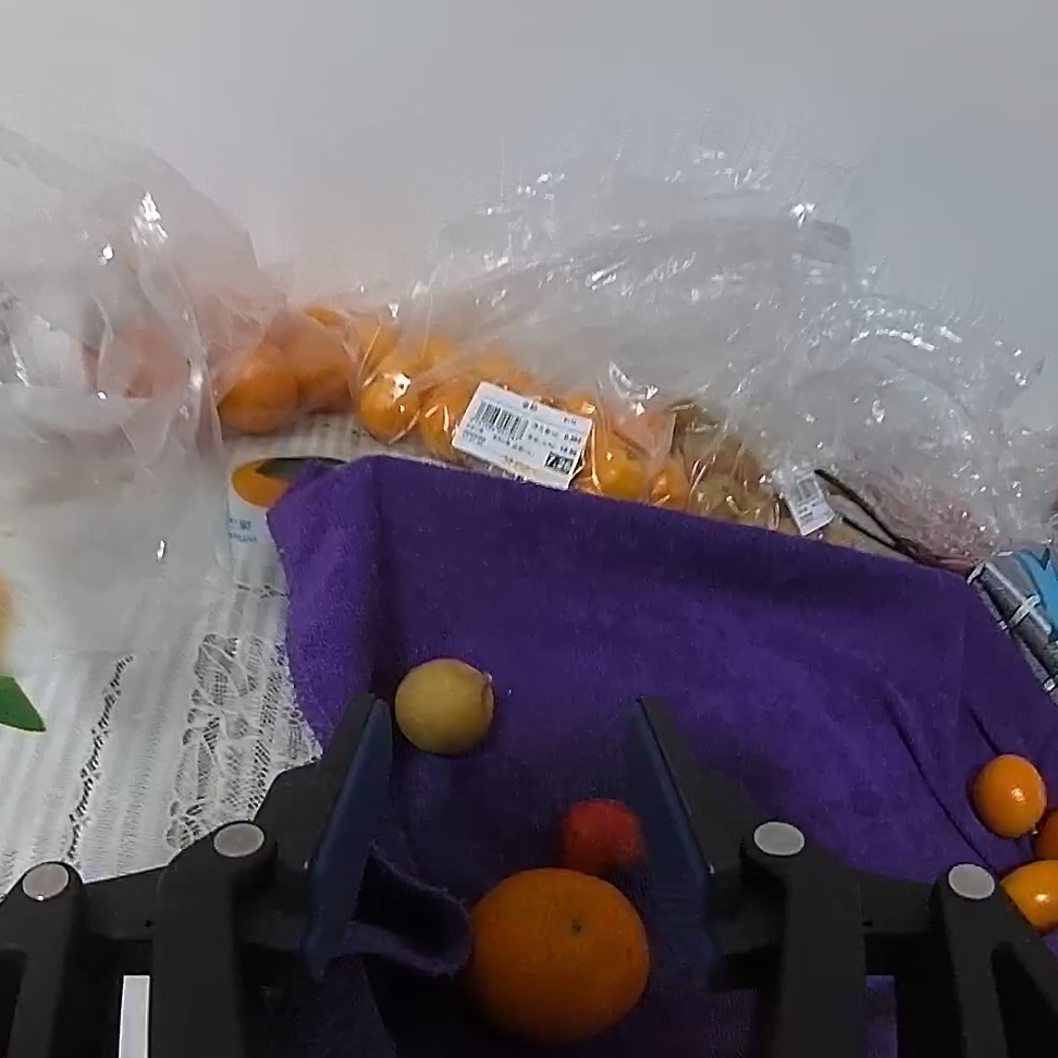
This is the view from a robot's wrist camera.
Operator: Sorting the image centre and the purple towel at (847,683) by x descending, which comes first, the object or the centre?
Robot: the object
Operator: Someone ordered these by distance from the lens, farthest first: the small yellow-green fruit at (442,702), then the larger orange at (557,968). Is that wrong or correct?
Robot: correct
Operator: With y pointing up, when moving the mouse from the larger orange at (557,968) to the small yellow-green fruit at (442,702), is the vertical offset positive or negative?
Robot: positive
